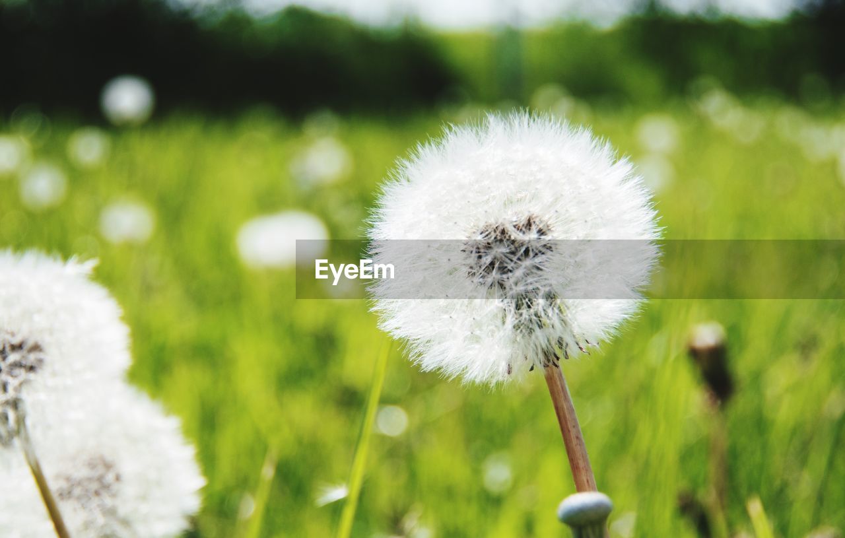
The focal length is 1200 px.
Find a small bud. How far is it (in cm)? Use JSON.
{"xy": [712, 359], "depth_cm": 29.0}
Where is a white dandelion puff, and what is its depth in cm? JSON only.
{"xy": [511, 247], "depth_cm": 19.9}
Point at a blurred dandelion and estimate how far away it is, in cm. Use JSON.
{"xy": [280, 239], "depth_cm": 53.5}
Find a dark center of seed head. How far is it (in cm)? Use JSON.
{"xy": [509, 255], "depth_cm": 19.8}
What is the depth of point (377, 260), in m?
0.21
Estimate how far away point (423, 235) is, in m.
0.20
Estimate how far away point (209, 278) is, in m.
0.55
